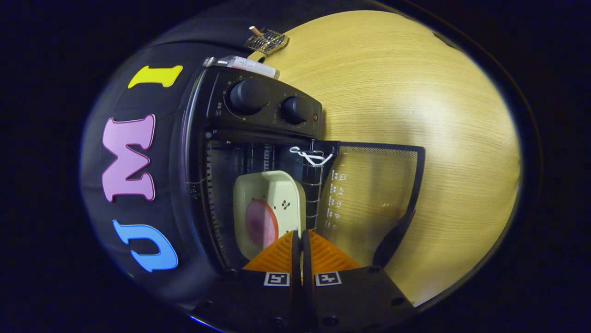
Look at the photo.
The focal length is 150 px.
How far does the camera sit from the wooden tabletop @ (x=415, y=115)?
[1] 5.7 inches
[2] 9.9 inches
[1]
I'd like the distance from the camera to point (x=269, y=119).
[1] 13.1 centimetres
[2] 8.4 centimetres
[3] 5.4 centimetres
[1]
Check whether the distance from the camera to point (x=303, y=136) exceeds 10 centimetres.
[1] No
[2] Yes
[2]
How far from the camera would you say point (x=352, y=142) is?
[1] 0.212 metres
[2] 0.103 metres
[1]
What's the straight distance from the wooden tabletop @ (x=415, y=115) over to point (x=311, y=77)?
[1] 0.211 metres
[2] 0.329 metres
[1]
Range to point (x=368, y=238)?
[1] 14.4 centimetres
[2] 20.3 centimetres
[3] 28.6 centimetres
[2]
